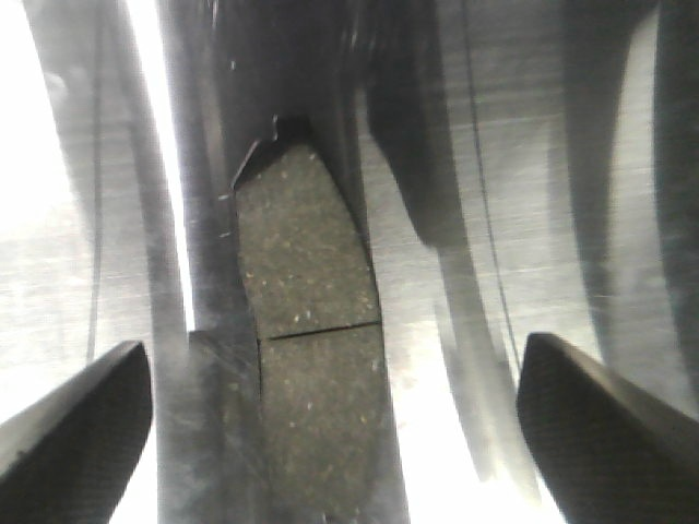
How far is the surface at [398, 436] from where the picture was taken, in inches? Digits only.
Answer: 6.5
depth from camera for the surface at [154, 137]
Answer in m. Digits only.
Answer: 0.150
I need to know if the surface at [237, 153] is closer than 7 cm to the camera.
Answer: no
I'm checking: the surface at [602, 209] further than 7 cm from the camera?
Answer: yes
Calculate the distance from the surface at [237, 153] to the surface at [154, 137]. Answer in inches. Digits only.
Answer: 0.9
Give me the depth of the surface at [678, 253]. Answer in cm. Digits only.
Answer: 16.5
